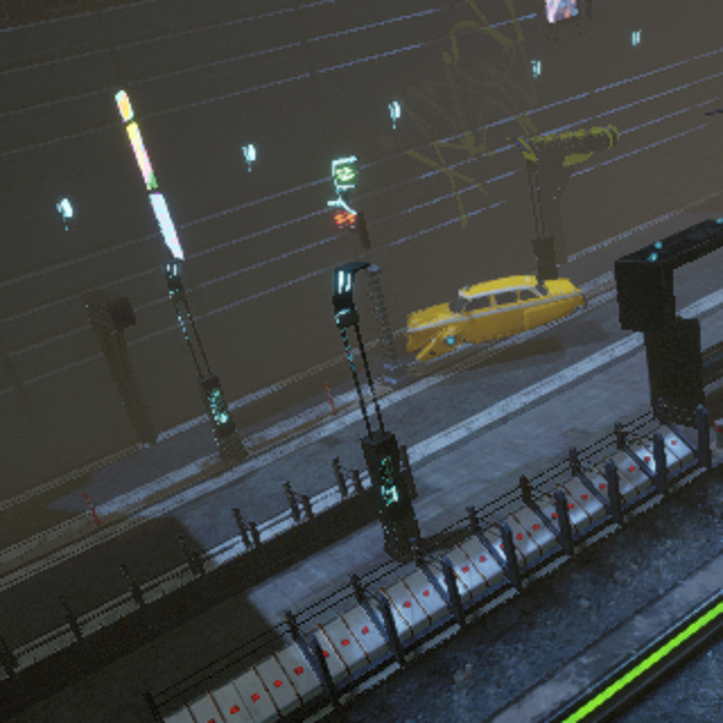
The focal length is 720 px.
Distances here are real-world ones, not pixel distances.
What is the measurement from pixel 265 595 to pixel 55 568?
20.1 ft

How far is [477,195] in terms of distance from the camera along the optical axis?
92.9 feet

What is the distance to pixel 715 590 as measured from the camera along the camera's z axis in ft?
37.0

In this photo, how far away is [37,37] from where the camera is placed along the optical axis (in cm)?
1994

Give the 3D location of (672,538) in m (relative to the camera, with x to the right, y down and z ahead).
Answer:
(5.59, 3.27, 13.06)

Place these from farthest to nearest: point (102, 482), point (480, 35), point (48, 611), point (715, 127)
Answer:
point (715, 127) → point (480, 35) → point (102, 482) → point (48, 611)

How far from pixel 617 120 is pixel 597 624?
82.1ft

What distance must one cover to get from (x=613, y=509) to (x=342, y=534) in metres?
5.26

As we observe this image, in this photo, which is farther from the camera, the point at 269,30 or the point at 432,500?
the point at 269,30

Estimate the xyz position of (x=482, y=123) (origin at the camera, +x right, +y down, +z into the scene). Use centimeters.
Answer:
(445, -874, 2845)

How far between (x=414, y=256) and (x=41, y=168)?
1290cm

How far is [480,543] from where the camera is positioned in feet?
40.0

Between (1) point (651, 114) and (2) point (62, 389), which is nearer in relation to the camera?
(2) point (62, 389)

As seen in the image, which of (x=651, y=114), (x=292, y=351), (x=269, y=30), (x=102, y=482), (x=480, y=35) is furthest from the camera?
(x=651, y=114)

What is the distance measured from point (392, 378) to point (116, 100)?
36.4 feet

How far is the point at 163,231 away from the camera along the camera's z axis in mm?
21908

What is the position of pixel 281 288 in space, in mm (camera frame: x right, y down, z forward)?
(-2760, -2341, 24654)

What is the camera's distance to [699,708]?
10.1 metres

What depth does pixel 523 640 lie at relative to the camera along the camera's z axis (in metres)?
11.5

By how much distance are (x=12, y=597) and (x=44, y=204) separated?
437 inches

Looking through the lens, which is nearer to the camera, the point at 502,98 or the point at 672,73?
the point at 502,98

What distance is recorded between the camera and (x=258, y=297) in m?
24.3

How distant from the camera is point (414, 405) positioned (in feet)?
66.4
